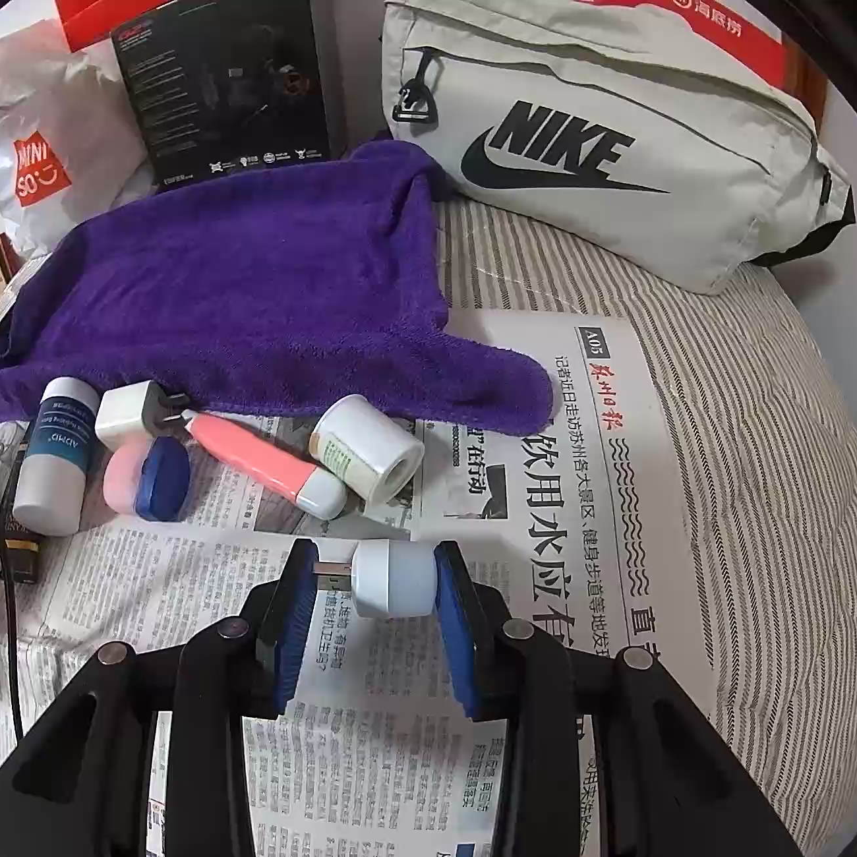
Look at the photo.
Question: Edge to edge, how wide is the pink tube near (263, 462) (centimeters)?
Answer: 1.6 centimeters.

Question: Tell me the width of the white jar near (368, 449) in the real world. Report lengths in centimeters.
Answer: 2.7 centimeters.

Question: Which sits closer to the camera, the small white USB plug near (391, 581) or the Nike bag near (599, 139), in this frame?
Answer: The small white USB plug.

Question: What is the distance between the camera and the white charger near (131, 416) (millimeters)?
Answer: 154 millimeters.

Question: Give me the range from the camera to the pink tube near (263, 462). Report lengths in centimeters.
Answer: 15.3 centimeters.

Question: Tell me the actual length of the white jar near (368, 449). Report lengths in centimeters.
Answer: 3.9 centimeters.

